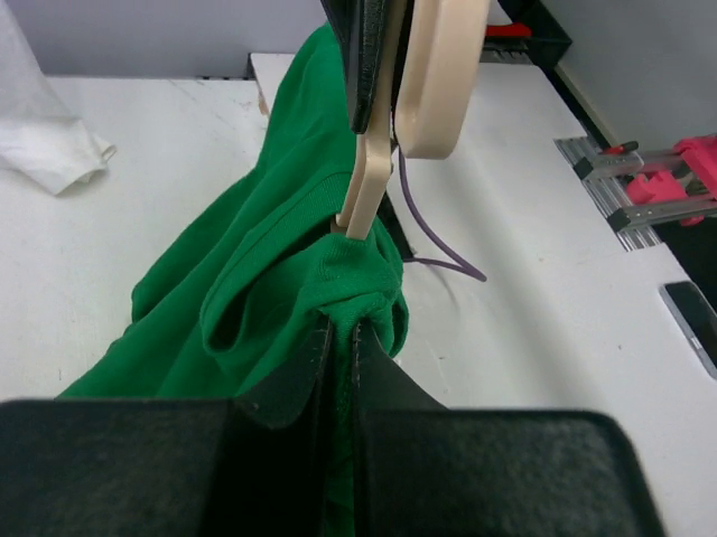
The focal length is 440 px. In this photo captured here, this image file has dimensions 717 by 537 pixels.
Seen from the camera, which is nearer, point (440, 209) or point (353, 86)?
point (353, 86)

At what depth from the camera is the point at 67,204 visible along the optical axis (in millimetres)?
475

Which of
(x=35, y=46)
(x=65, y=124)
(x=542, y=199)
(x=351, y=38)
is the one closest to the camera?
(x=351, y=38)

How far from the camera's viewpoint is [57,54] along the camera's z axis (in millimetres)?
577

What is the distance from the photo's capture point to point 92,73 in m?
0.61

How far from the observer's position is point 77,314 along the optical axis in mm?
422

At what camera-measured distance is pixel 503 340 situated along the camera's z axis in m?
0.54

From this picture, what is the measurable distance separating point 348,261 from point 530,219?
598mm

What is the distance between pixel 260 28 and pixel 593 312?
0.64m

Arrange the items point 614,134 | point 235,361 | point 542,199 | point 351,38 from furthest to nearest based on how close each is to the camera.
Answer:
point 614,134
point 542,199
point 235,361
point 351,38

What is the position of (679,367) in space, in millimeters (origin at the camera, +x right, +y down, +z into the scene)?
(445, 136, 612)

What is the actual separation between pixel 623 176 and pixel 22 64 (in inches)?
35.46

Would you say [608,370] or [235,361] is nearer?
[235,361]

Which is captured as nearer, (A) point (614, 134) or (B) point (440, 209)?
(B) point (440, 209)

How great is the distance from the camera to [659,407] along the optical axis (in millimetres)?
565

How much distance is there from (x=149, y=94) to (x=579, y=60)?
2.62 metres

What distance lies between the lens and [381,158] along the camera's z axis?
11.6 centimetres

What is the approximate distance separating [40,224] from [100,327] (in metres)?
0.14

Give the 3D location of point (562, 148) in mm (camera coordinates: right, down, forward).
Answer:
(363, -228, 798)

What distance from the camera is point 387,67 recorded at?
105mm

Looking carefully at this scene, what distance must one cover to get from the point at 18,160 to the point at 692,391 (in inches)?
34.35

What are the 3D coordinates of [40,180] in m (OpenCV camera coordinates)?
(-0.346, -0.097, 0.460)

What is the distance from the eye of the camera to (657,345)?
0.62m
